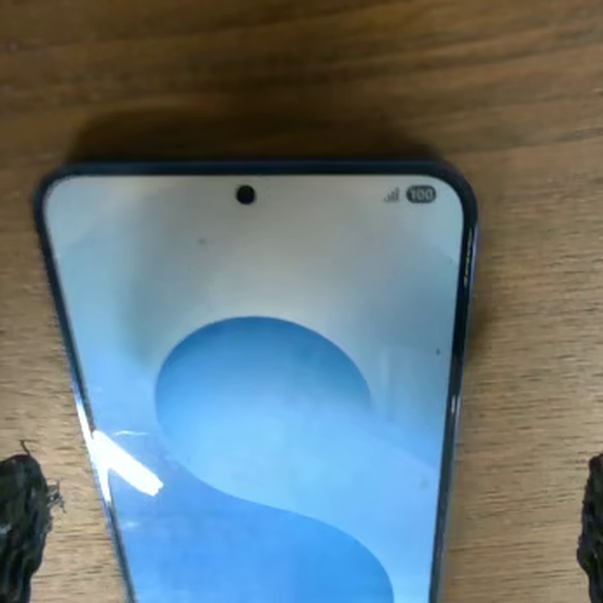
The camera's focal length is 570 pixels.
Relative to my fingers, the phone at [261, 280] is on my left.
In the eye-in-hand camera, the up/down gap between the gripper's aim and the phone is 3.1 centimeters up.
